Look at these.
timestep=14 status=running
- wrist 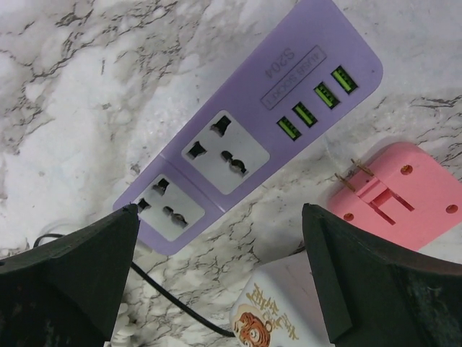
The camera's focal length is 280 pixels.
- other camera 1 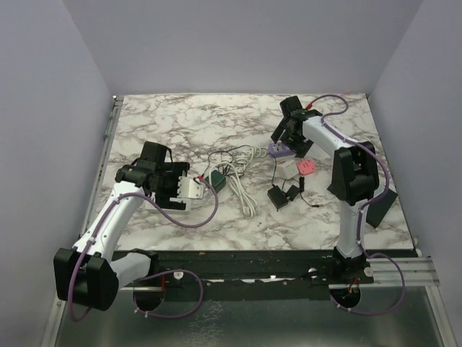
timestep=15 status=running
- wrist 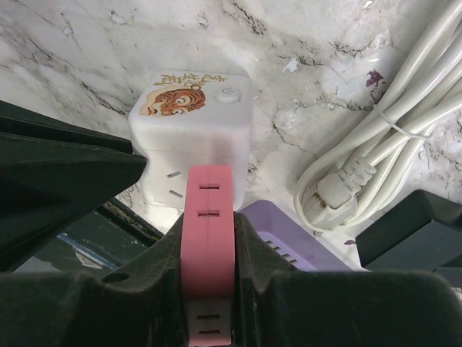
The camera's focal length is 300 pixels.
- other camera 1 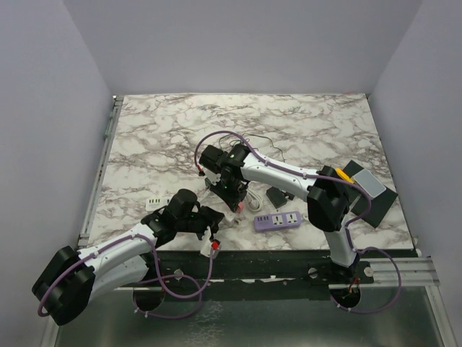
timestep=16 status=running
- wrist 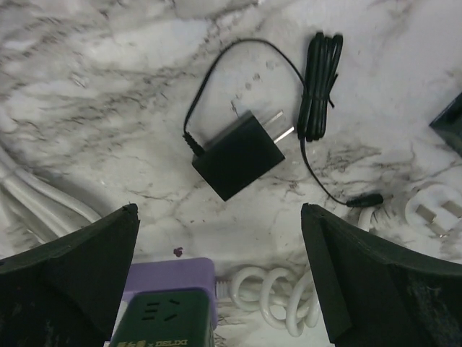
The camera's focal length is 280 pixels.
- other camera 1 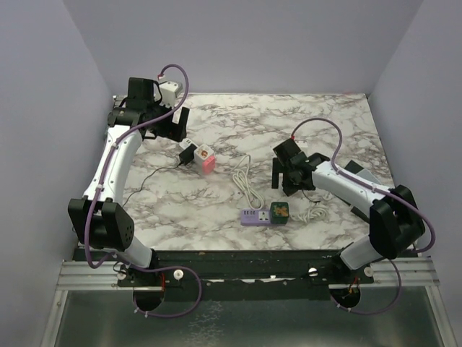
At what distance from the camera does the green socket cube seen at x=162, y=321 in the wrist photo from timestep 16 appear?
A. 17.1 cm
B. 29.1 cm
A
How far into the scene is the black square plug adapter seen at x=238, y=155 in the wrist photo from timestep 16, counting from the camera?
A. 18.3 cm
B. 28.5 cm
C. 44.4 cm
A
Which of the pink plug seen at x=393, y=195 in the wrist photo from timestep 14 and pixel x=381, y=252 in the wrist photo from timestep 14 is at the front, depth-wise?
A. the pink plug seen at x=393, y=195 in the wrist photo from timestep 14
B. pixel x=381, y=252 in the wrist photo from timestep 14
B
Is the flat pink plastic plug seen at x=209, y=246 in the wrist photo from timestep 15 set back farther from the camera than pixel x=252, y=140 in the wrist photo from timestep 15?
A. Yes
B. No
B
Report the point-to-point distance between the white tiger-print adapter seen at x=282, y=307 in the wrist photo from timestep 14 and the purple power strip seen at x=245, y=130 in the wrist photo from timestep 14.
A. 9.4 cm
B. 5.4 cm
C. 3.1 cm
A
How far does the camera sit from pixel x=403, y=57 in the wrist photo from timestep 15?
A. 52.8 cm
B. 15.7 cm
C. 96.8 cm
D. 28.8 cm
B
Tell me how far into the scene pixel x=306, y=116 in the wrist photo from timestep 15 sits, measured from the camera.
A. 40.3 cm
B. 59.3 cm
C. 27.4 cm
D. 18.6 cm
D
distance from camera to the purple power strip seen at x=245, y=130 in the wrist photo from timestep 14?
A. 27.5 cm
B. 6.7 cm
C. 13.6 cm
C
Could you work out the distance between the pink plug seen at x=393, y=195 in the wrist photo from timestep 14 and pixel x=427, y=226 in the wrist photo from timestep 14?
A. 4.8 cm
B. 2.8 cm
B
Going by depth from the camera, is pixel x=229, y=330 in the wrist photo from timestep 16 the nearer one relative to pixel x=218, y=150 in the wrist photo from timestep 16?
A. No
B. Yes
A
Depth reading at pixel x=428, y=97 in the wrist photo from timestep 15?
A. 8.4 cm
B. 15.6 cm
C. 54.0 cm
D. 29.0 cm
B
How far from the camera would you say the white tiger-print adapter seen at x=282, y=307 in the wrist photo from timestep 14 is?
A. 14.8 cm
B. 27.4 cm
A
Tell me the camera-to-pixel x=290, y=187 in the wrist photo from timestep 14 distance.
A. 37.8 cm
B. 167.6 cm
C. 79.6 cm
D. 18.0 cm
D
